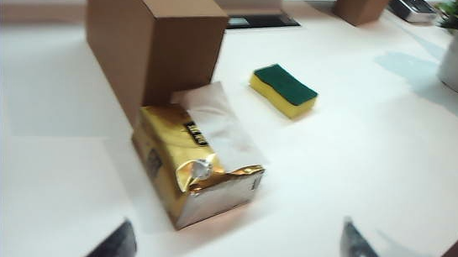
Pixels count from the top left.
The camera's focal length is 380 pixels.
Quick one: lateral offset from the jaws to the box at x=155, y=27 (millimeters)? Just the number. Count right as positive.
-117
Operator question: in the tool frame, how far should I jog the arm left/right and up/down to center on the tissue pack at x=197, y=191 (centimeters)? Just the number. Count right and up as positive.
[-7.0, -19.7]
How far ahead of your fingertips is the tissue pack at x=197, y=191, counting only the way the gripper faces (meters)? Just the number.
0.214
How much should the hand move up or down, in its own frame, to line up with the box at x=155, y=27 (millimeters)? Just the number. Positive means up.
-62
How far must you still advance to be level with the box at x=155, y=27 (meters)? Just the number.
0.309
